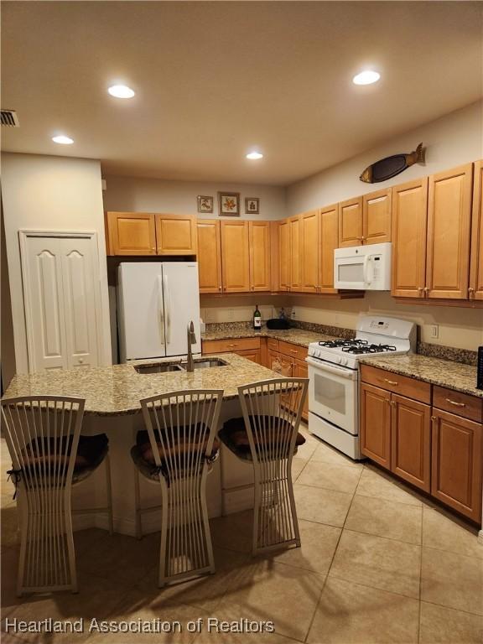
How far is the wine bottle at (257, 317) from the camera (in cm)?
544.9
